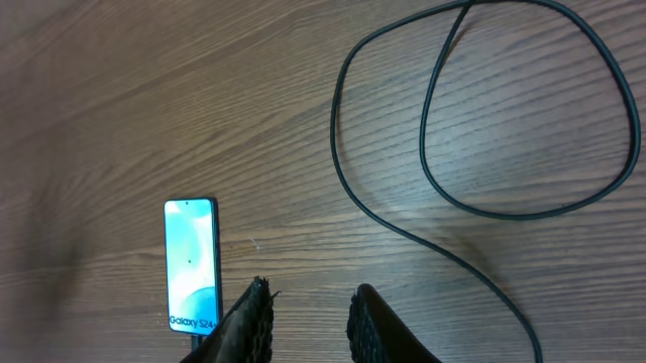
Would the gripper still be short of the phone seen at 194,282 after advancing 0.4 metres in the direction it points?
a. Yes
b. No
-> b
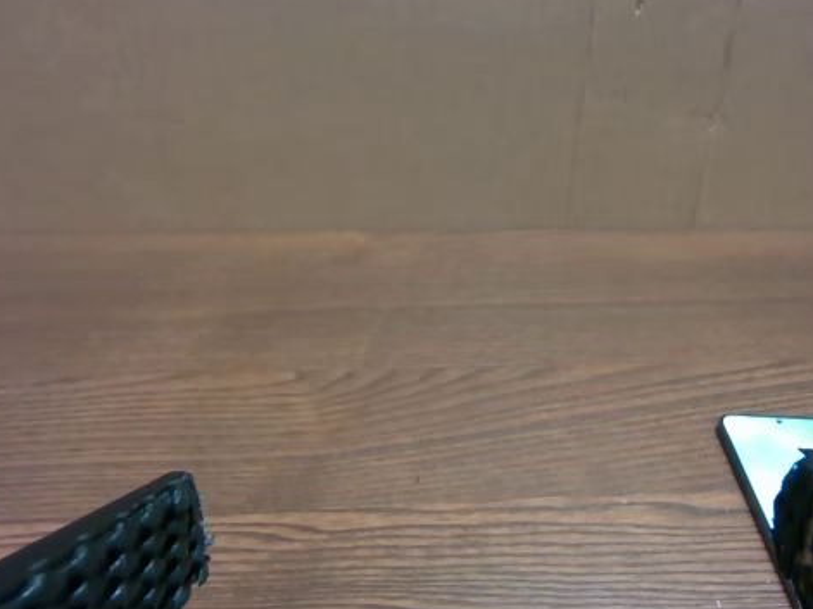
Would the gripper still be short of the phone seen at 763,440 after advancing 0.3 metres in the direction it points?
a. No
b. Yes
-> a
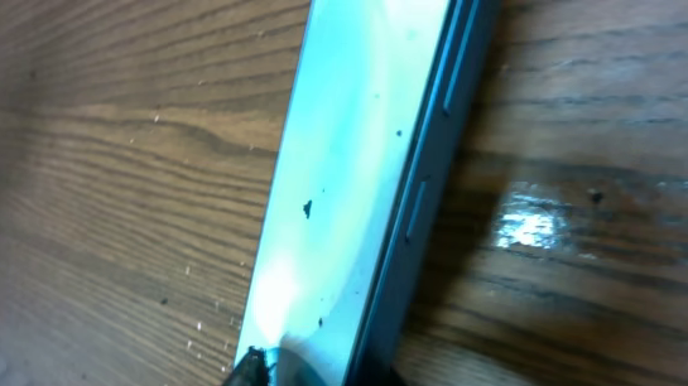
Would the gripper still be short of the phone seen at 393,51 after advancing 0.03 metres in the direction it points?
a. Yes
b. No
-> b
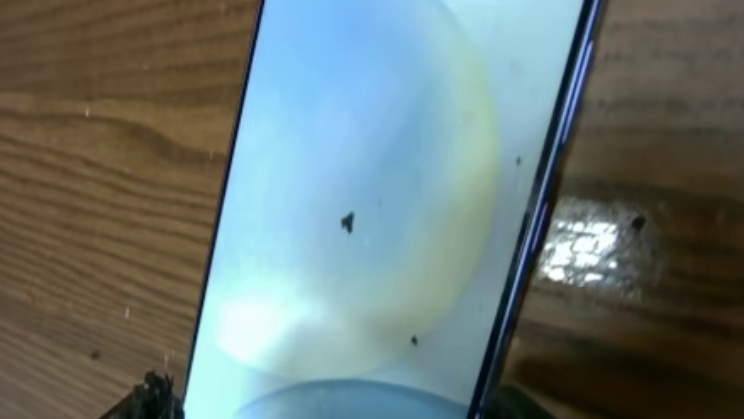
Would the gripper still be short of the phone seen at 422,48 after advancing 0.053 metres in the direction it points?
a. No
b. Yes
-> a
